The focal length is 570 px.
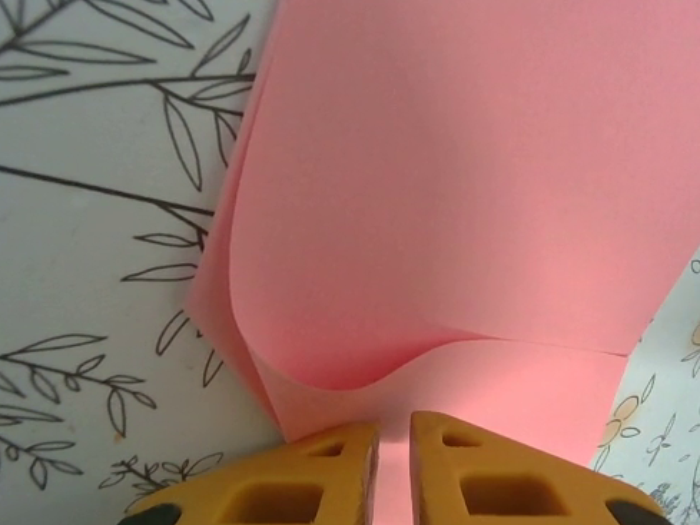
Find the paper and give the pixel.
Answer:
[527, 146]

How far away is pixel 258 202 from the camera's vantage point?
6.3cm

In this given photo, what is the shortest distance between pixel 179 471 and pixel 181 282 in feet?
0.099

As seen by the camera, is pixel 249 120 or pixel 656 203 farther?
pixel 656 203

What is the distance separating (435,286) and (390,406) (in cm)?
2.2

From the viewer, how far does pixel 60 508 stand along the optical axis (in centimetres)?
7.3

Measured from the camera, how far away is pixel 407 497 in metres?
0.108

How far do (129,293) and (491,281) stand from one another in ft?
0.173

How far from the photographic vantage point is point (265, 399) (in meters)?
0.079

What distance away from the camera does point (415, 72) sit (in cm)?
6.4

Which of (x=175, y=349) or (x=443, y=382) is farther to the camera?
(x=443, y=382)

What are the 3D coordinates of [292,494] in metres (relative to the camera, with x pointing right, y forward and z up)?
(-0.007, 0.073, -0.029)

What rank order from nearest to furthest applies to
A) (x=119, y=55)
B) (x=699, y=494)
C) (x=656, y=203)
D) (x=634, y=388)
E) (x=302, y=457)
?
(x=119, y=55), (x=302, y=457), (x=656, y=203), (x=634, y=388), (x=699, y=494)

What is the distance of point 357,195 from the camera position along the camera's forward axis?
69 mm

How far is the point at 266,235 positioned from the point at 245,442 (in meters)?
0.033

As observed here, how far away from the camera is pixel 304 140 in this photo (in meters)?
0.062

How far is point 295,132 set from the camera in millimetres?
61

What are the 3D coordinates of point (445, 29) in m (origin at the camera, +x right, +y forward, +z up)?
(0.011, 0.063, 0.027)
